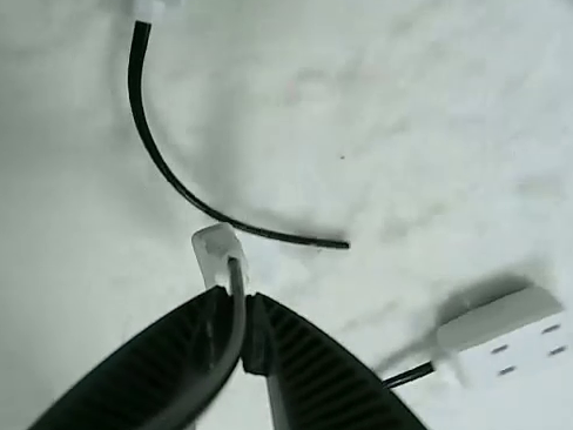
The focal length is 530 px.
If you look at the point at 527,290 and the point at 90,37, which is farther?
the point at 527,290

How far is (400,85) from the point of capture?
0.648 feet

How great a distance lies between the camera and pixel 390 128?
202 millimetres

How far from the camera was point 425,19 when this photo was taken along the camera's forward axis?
192 mm

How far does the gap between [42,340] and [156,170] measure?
85 millimetres

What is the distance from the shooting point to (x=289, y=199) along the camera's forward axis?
0.205 m

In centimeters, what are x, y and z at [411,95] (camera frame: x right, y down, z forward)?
(4.5, -4.3, 19.9)

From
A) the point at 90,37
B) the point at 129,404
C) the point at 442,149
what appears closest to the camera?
the point at 129,404

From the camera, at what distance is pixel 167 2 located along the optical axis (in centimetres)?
17.4

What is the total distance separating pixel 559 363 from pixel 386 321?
0.082 meters

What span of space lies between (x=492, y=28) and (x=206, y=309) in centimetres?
14.7

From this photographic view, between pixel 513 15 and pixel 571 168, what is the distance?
63 millimetres

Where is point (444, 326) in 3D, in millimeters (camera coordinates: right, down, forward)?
(66, 47, 228)

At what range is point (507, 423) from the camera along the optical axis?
248 mm

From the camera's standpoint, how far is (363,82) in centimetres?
19.6

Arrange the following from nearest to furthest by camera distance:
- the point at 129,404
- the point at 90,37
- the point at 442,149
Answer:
the point at 129,404 < the point at 90,37 < the point at 442,149

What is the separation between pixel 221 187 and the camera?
0.658 ft

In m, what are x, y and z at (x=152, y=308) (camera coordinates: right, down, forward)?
(-0.054, 0.038, 0.212)

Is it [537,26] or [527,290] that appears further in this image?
[527,290]

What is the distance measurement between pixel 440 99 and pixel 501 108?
0.078 ft

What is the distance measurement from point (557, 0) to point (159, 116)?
146 mm

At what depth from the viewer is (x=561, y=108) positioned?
0.681 ft

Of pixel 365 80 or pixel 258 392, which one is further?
pixel 258 392
